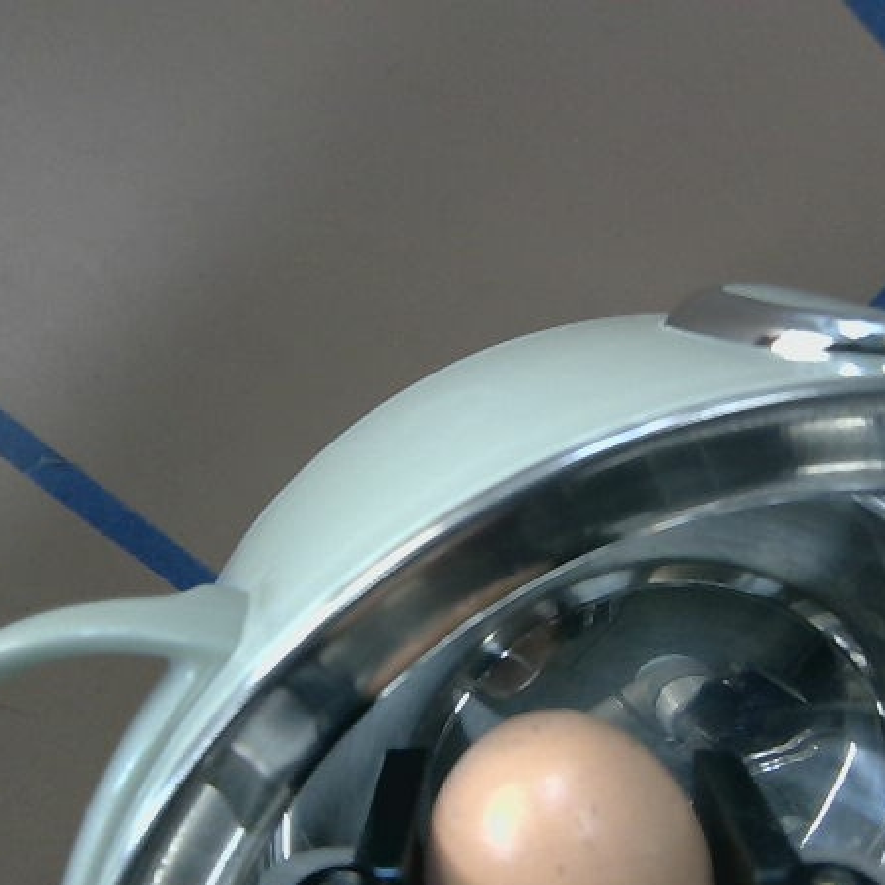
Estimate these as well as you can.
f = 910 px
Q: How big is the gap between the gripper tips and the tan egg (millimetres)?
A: 32 mm
